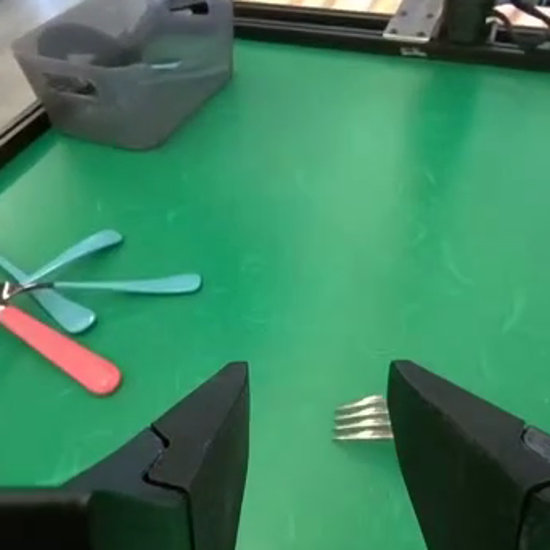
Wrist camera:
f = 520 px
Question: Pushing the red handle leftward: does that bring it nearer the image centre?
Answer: No.

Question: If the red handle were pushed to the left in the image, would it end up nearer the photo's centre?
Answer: No.

